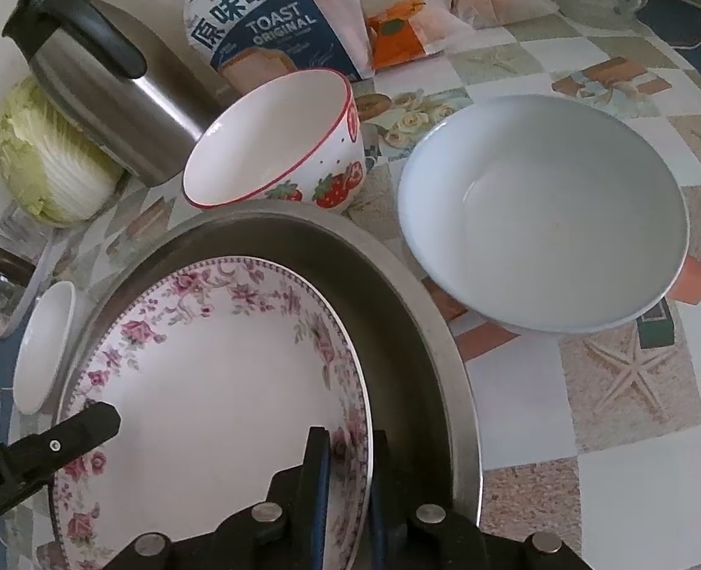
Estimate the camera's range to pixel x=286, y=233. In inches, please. Around 6 in
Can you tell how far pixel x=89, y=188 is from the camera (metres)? Around 0.37 m
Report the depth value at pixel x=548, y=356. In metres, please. Around 0.15 m
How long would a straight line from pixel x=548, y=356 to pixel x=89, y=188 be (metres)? Around 0.48 m
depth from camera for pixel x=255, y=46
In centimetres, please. Around 26 cm
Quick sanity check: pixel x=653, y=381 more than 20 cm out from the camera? Nope
